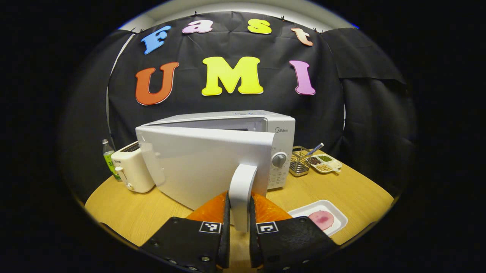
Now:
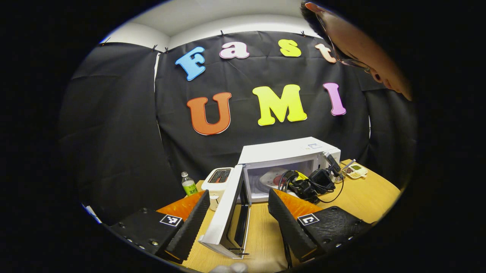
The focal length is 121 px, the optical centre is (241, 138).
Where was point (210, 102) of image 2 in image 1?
[157, 71]
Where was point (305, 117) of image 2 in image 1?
[261, 91]
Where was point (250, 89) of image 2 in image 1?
[200, 59]
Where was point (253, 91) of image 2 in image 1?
[204, 60]
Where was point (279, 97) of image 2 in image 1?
[232, 67]
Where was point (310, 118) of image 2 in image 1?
[267, 92]
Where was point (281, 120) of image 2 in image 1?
[230, 90]
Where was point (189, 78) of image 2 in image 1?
[146, 52]
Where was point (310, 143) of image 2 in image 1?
[253, 112]
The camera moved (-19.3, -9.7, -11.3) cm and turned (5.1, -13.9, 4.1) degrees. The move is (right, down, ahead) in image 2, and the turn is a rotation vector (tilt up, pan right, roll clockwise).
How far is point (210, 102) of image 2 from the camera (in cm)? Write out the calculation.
Match in image 1: (157, 71)
Lens distortion: too large to triangulate
Estimated depth ≈ 75.1 cm
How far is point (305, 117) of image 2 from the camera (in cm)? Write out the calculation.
Match in image 1: (261, 91)
Lens distortion: too large to triangulate
Estimated depth ≈ 73.9 cm
